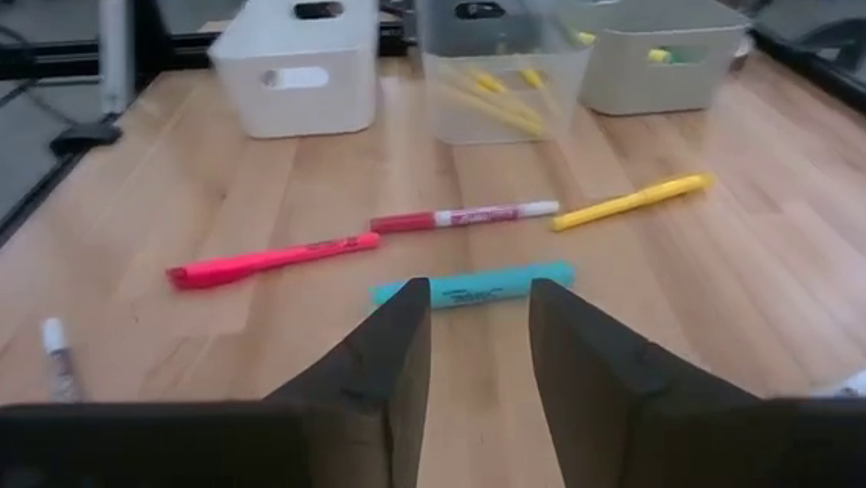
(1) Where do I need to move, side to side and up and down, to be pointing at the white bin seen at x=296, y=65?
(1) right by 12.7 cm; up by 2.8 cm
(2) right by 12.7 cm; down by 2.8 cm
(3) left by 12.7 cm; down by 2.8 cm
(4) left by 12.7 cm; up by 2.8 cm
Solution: (4) left by 12.7 cm; up by 2.8 cm
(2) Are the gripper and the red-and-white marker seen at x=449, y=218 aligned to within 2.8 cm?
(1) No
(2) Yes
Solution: (1) No
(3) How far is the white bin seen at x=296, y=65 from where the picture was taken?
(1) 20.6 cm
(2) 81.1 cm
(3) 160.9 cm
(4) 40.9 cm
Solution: (4) 40.9 cm
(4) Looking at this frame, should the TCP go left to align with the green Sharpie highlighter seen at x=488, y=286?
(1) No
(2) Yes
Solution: (1) No
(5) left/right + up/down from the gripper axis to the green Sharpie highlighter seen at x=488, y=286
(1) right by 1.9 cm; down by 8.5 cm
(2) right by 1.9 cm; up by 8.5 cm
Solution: (1) right by 1.9 cm; down by 8.5 cm
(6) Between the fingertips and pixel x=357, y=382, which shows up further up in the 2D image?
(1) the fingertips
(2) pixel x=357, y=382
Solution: (1) the fingertips
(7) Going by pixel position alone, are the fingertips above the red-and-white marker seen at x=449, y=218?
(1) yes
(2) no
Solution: (2) no
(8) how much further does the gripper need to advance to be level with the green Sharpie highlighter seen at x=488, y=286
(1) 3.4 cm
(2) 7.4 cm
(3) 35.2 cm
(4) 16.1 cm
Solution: (4) 16.1 cm
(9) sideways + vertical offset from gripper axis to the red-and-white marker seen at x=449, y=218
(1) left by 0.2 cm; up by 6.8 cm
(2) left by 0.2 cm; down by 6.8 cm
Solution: (2) left by 0.2 cm; down by 6.8 cm
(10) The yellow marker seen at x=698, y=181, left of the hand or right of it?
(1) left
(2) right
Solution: (2) right
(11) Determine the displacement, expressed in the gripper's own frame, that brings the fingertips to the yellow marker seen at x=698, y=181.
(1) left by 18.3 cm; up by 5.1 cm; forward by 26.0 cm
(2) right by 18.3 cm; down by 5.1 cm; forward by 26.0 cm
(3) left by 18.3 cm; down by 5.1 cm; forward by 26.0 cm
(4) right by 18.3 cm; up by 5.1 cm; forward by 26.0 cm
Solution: (2) right by 18.3 cm; down by 5.1 cm; forward by 26.0 cm
